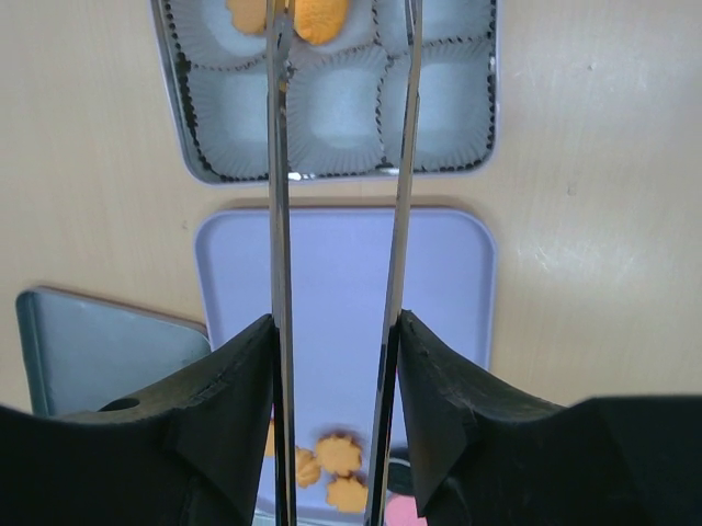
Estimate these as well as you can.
Q1. Measure the straight-line distance from the tray located at <91, 351> to the orange cookie located at <337, 452>. Give it in millimetres. Answer in JSON.
A1. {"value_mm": 241}

Q2. Tell me the width of the orange cookie located at <337, 452> in the real world. Give it in millimetres. Answer in JSON.
A2. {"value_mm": 38}

Q3. what is distance of the tray located at <91, 351> to the camera
Give it in millimetres. Answer in JSON.
A3. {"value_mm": 392}

